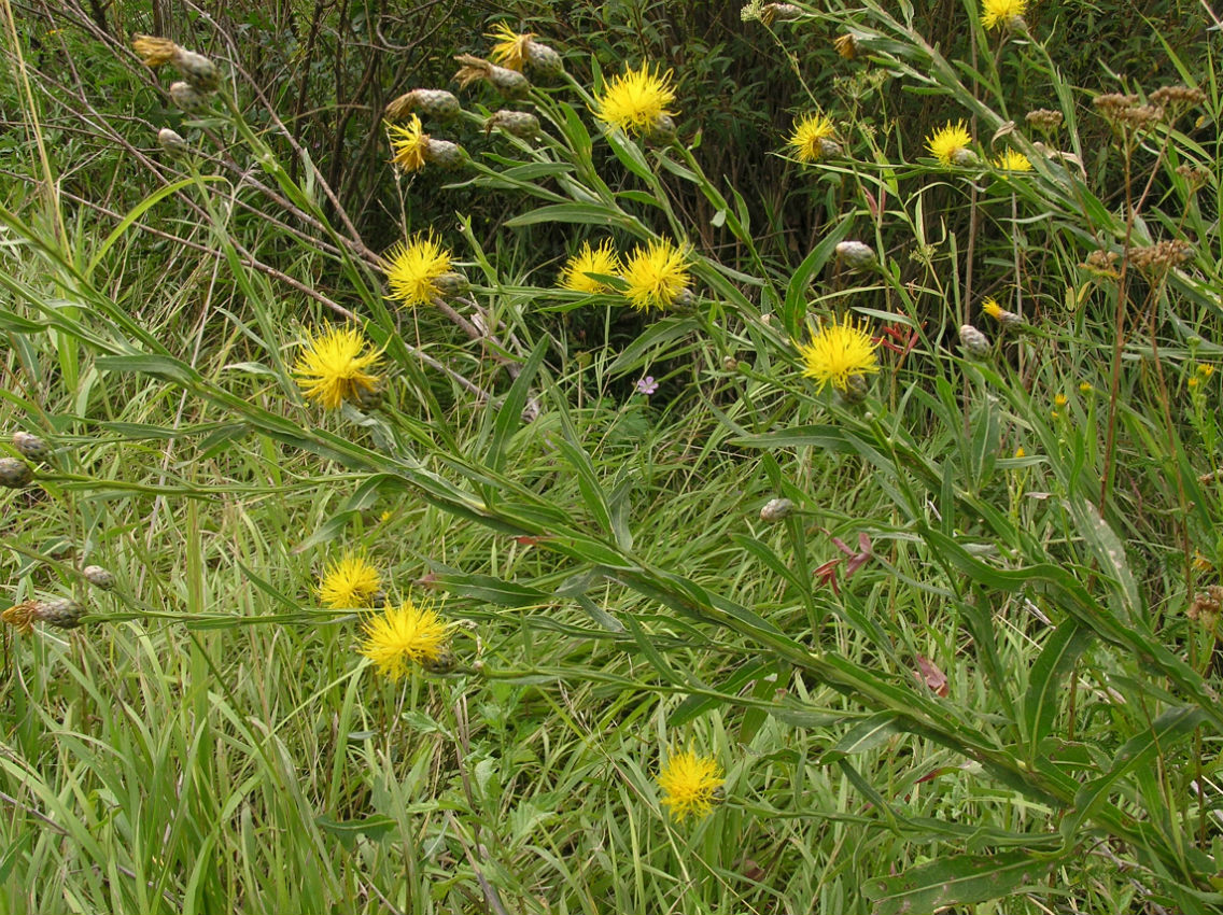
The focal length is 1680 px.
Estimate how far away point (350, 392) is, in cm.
62.5
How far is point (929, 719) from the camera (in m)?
0.659
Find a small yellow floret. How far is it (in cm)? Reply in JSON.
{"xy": [405, 638], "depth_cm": 67.1}
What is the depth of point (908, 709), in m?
0.653
